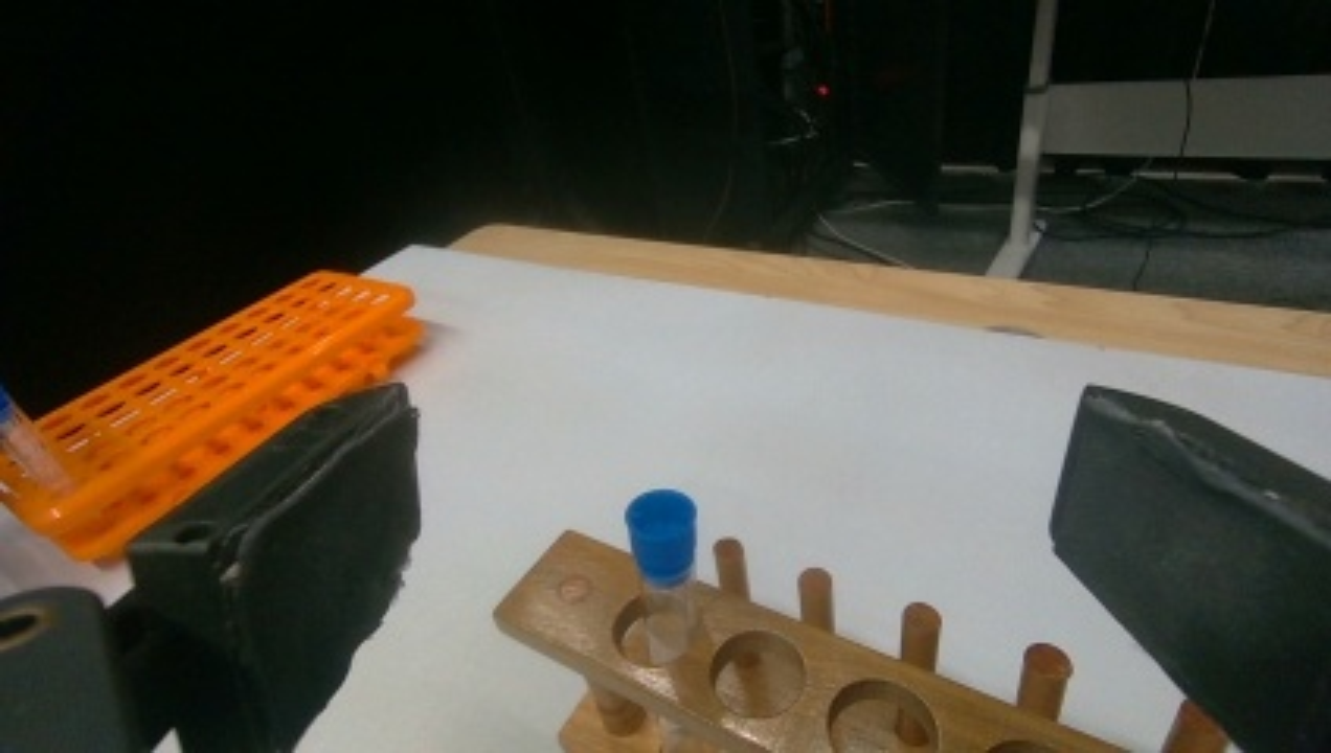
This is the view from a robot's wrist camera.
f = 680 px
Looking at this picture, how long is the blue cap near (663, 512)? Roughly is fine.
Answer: about 2cm
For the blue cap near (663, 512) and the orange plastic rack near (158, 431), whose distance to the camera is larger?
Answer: the orange plastic rack
